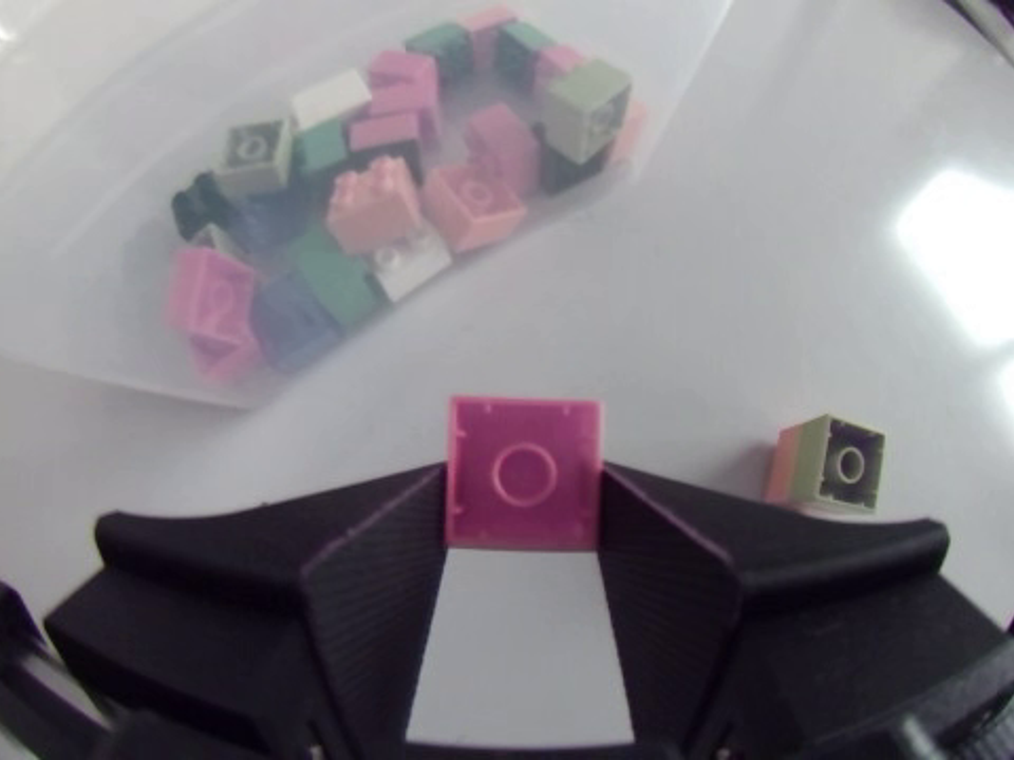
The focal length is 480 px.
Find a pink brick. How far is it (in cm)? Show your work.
Location: (524, 469)
Endpoints: (521, 550), (525, 400)
Apparent span = √((525 - 521)² + (550 - 400)²) = 150 px
True span ≈ 3.1 cm
Depth = focal length · true span / apparent span = 480 · 3.1 / 150 = 9.9 cm
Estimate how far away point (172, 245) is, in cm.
8.6
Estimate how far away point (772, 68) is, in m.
0.264
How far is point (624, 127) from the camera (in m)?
0.179
